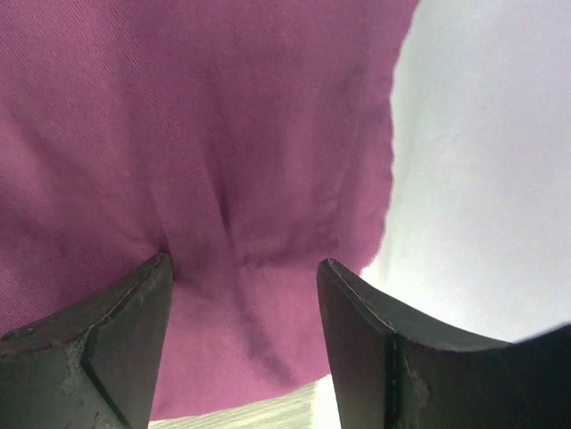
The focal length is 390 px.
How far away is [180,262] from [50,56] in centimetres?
7.8

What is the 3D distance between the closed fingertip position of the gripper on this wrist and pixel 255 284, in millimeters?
16

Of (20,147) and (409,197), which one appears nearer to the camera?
(20,147)

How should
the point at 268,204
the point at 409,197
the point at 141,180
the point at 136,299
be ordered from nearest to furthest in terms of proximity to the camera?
the point at 136,299, the point at 141,180, the point at 268,204, the point at 409,197

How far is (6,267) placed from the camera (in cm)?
11.4

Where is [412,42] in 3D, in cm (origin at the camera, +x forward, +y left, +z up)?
(15.1, -4.8, 6.5)

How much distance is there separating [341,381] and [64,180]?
0.103 metres

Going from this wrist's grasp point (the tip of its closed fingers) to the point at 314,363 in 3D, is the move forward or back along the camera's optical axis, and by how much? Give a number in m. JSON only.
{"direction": "forward", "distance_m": 0.042}

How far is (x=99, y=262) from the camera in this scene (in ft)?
0.420

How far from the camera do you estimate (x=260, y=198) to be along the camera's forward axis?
0.475 feet

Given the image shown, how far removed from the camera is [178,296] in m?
0.146

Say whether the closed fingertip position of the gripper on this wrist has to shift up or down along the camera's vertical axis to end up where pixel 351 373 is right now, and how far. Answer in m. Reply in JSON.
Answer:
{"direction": "down", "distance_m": 0.022}

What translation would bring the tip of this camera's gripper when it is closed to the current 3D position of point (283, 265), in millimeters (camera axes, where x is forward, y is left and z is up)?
(15, -15, -2)

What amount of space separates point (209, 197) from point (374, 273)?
101 millimetres

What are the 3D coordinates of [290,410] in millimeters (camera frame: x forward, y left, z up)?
(217, -3, -111)

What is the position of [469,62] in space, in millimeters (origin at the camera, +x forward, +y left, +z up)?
(151, -69, 57)

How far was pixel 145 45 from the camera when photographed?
108 mm

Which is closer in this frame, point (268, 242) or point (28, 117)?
point (28, 117)

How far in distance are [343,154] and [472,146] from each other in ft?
0.173

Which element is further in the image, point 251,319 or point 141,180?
point 251,319

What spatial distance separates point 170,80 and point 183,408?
14.2 cm

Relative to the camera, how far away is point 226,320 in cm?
15.8

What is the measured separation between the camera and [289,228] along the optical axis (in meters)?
0.156

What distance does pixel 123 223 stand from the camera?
0.129m

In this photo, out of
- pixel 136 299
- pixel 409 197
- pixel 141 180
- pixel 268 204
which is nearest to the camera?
pixel 136 299

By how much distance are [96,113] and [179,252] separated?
0.182ft

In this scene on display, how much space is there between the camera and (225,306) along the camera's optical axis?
0.155m
